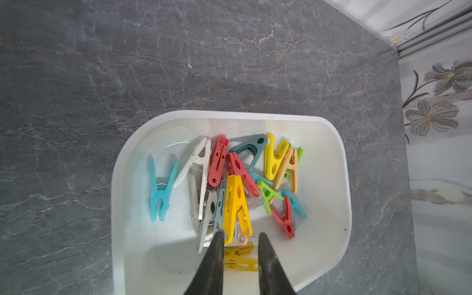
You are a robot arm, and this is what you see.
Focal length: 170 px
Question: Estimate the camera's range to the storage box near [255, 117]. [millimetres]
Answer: 153 millimetres.

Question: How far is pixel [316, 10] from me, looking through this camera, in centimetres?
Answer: 31.8 centimetres.

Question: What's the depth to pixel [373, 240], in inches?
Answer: 13.6 inches.

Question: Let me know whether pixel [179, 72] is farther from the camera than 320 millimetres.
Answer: No.

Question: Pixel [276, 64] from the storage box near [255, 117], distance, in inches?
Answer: 5.8 inches.

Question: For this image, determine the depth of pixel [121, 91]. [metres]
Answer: 0.162 metres.

